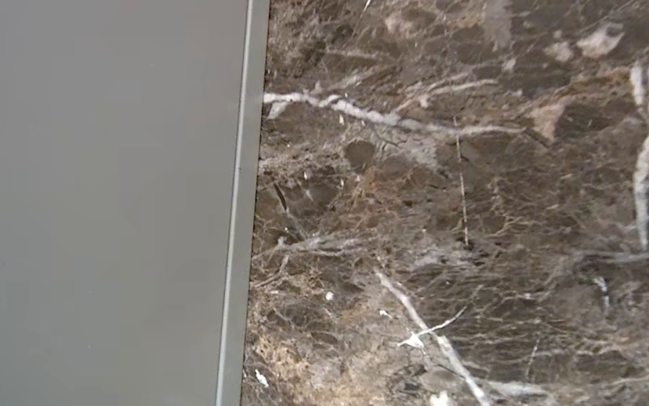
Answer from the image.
What's the distance from my viewpoint to the surface at (308, 84)?
Answer: Approx. 27.0 cm
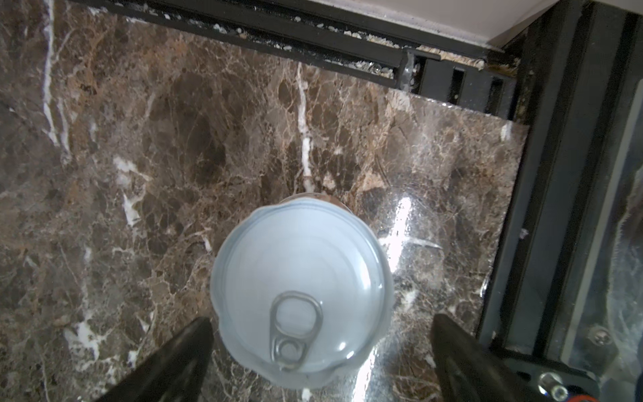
What's the distance from my viewpoint to the surface at (257, 126)?
Answer: Approx. 15.0 cm
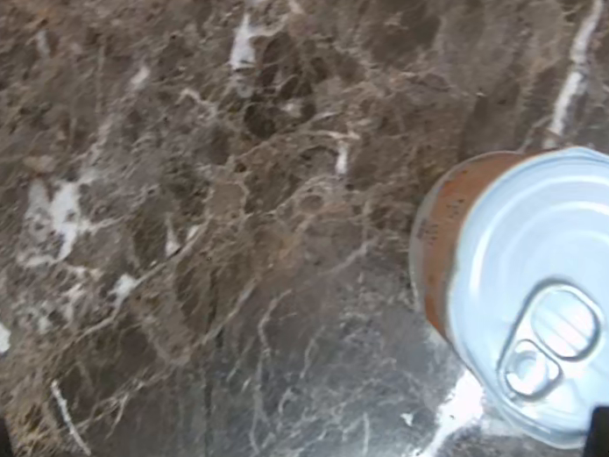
What's the distance from my viewpoint to the surface at (180, 139)?
Answer: Approx. 22.2 cm
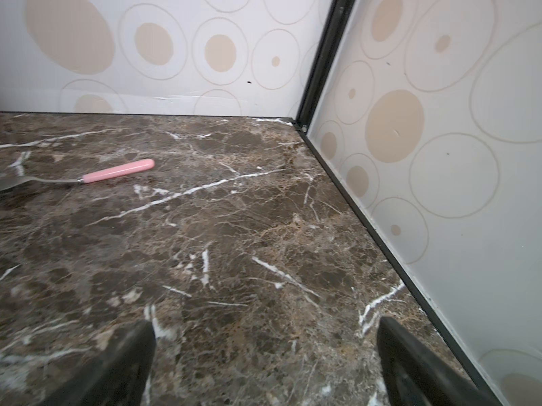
What's the distance from my viewpoint to the surface at (1, 341)?
Answer: Approx. 17.0 cm
